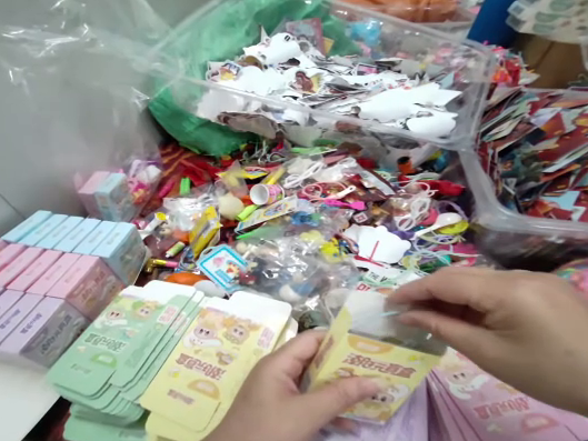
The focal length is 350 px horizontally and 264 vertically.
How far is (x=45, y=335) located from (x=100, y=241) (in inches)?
5.32

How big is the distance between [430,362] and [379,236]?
238mm

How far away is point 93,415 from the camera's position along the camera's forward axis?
0.30 metres

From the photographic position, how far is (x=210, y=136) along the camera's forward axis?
24.15 inches

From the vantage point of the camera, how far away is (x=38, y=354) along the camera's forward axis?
0.28m

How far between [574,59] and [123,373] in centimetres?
123.4

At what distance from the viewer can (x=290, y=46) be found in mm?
588

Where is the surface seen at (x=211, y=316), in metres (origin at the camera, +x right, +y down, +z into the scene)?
(-0.082, 0.125, 0.333)

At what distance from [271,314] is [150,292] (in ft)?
0.46

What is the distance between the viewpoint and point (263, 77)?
561 mm

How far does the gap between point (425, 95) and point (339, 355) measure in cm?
47.9

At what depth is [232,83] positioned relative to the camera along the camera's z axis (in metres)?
0.56

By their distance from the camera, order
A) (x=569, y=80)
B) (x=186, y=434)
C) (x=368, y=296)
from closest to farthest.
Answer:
(x=368, y=296), (x=186, y=434), (x=569, y=80)

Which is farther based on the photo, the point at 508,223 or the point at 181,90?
the point at 181,90

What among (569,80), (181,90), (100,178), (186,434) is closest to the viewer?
(186,434)

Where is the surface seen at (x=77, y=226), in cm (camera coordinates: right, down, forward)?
(-25.8, 1.0, 38.9)

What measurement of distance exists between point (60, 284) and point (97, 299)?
0.170 feet

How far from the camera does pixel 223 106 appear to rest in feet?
1.77

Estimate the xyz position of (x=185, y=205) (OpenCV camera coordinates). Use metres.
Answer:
(-0.163, -0.029, 0.505)

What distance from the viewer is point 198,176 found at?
0.59 m

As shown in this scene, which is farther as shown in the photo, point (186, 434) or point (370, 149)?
point (370, 149)

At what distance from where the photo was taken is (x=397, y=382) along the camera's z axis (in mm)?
241
